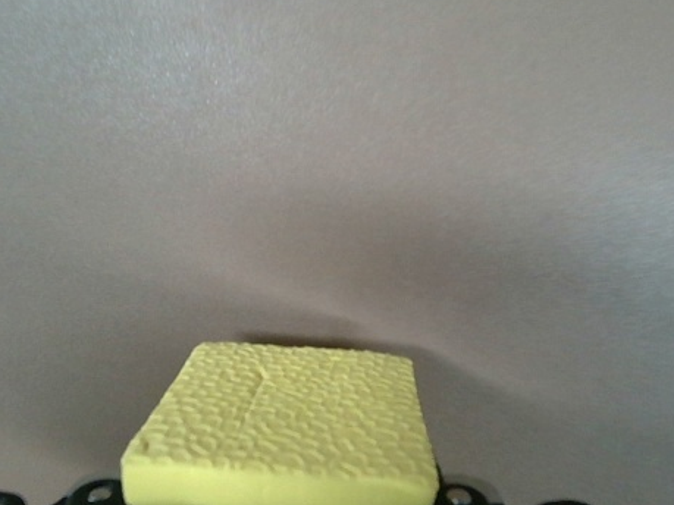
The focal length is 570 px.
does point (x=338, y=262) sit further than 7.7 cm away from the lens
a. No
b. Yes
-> b
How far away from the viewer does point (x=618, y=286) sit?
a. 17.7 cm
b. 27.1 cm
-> a
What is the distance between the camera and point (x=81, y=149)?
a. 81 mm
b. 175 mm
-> b
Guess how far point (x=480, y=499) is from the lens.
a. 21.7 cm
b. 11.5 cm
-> b
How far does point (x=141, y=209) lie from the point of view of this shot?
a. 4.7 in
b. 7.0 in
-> b
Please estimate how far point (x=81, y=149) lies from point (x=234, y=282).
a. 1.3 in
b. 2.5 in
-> b
